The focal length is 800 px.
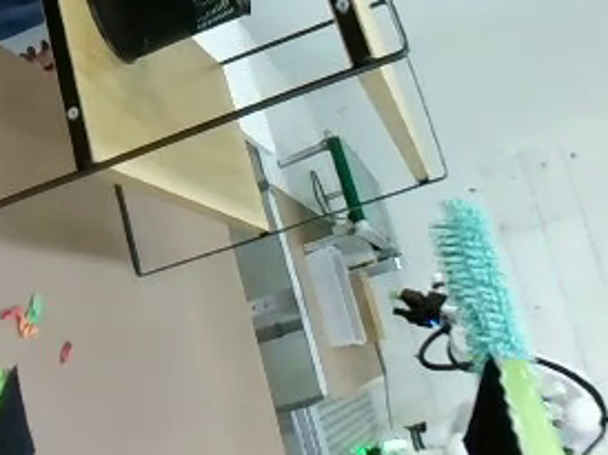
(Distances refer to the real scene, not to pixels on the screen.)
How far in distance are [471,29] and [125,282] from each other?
3867 mm

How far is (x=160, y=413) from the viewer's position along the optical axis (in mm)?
892

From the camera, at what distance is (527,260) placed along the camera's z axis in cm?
408.9

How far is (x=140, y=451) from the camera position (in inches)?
31.89

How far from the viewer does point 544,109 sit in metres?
4.212

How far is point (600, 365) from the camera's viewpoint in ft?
12.739

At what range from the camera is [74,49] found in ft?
1.711

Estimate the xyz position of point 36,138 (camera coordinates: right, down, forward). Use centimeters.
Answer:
(-28.2, -9.4, 81.1)

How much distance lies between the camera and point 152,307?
3.190ft

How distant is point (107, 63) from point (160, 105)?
9.0 centimetres

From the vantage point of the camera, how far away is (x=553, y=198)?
4.112 meters

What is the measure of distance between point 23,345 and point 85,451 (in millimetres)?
121

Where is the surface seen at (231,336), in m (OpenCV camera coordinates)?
(-0.111, 0.173, 1.259)

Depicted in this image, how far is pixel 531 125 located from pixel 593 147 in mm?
360
